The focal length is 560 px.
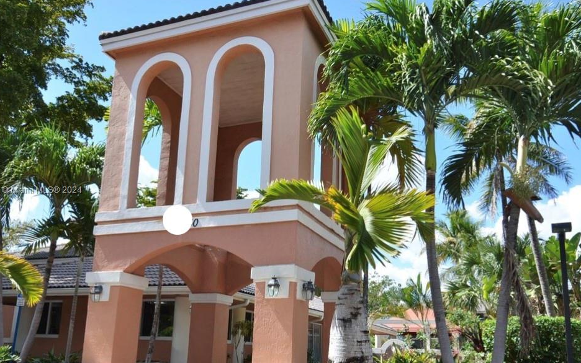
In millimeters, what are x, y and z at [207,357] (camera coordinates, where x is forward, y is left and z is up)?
(13612, 2044, -4355)

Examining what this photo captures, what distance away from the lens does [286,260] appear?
978 cm

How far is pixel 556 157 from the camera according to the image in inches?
675

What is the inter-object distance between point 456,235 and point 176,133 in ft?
78.0

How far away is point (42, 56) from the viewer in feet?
72.5

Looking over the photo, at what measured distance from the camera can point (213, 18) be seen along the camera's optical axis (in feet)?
38.3

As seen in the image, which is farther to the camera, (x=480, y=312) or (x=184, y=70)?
(x=480, y=312)

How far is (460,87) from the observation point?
10.2 metres

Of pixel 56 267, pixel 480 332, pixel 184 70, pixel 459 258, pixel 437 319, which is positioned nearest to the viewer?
pixel 437 319

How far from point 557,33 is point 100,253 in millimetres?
9778

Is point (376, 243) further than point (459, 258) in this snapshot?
No

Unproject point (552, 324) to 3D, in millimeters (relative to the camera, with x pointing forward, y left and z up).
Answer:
(13172, -6159, -3371)

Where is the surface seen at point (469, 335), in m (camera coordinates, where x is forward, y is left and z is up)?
(16.66, -5.35, -4.61)

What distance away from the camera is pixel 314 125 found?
10.1m

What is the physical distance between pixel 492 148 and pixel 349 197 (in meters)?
4.71

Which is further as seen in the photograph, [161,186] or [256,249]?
[161,186]

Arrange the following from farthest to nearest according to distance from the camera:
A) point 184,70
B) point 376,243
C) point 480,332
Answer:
1. point 480,332
2. point 184,70
3. point 376,243

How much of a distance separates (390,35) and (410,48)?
50 centimetres

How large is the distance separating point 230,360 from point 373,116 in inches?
409

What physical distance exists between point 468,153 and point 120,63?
8.00 meters

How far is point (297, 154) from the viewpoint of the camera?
34.3ft

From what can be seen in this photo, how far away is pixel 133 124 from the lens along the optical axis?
479 inches

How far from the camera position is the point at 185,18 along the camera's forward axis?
11.9 metres
